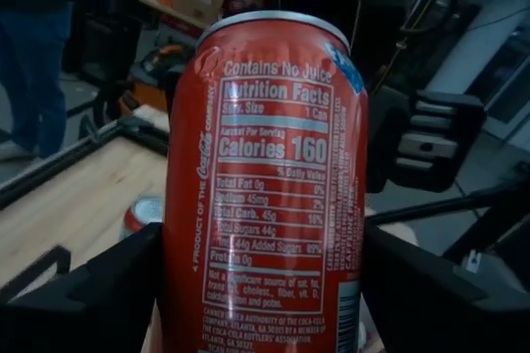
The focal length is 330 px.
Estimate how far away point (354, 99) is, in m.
0.09
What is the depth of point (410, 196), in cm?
312.9
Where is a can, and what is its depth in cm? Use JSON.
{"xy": [265, 182], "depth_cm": 7.7}
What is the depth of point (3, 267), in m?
0.38
